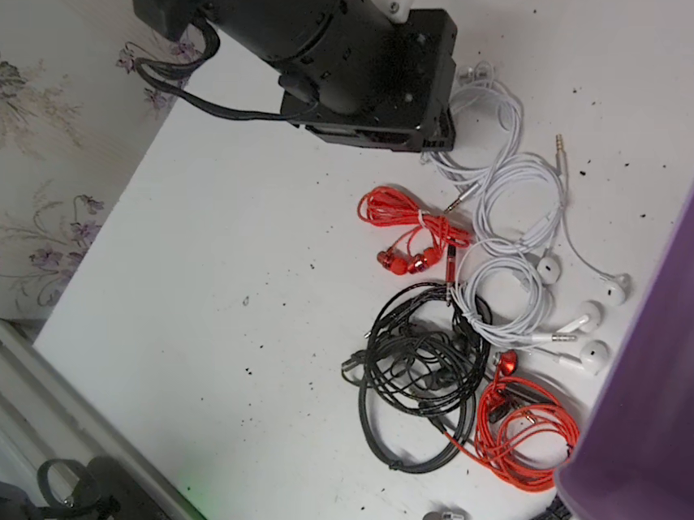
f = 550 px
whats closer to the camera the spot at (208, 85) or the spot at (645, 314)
the spot at (645, 314)
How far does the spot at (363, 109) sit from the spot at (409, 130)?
approx. 0.027 m
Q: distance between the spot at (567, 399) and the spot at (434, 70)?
approx. 0.187 m
